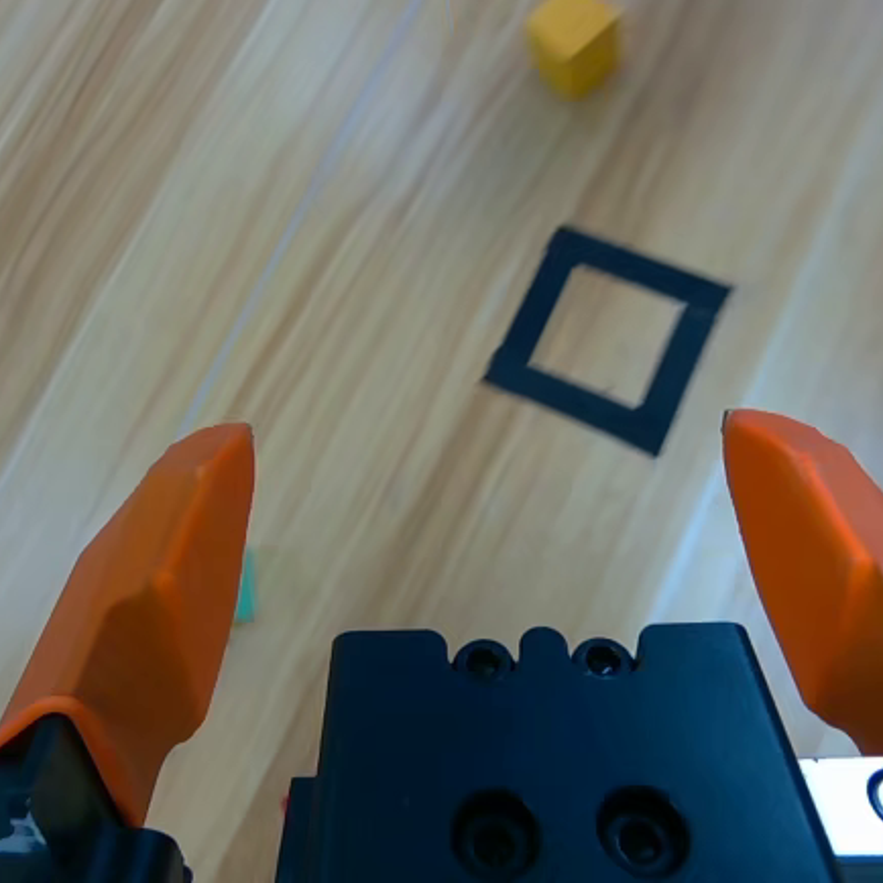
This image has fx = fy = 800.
Operator: From this photo, how wide is the yellow cube seen at 572,37?
[A] 5 cm
[B] 11 cm
Robot: A
Operator: What distance is the yellow cube seen at 572,37 from the camera at?
[A] 19 cm
[B] 28 cm
[C] 12 cm
[D] 44 cm
Robot: D
